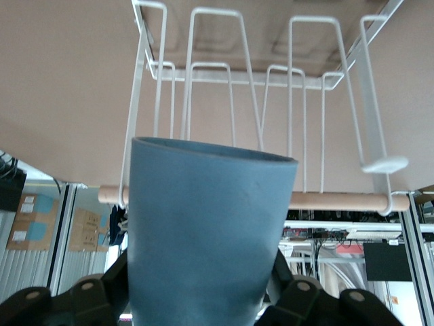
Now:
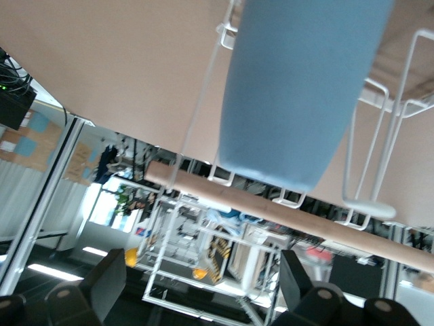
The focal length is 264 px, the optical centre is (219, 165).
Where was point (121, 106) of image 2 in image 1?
[101, 160]
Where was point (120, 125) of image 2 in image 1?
[109, 179]
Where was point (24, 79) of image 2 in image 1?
[10, 163]
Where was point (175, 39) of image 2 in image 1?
[118, 87]
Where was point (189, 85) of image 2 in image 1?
[148, 121]
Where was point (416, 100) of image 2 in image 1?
[332, 72]
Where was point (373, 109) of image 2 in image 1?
[306, 90]
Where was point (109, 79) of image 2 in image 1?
[81, 139]
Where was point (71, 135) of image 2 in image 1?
[67, 203]
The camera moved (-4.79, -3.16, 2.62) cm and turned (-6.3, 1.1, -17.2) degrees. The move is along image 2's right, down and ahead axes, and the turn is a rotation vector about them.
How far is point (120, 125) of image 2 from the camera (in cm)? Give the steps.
Match in image 1: (109, 179)
Lens distortion: small
Corrected for the turn = (109, 179) rotated by (6.3, -1.1, 17.2) degrees = (107, 116)
Parallax in x = 107 − 120 = -13 px
Pixels from centre = 107 − 219 = -112 px
Depth = (focal length × move right − pixels from centre × move ahead) ÷ parallax = (264 × (-4.79) − (-112) × 2.62) ÷ (-13) = (-1264.56 − (-293.44)) ÷ (-13) = -971.12 ÷ (-13) = 74.7 cm
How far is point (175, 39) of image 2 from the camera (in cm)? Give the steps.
Match in image 1: (118, 87)
Lens distortion: small
Corrected for the turn = (118, 87) rotated by (6.3, -1.1, 17.2) degrees = (141, 25)
Parallax in x = 141 − 175 = -34 px
Pixels from centre = 141 − 219 = -78 px
Depth = (focal length × move right − pixels from centre × move ahead) ÷ parallax = (264 × (-4.79) − (-78) × 2.62) ÷ (-34) = (-1264.56 − (-204.36)) ÷ (-34) = -1060.2 ÷ (-34) = 31.2 cm
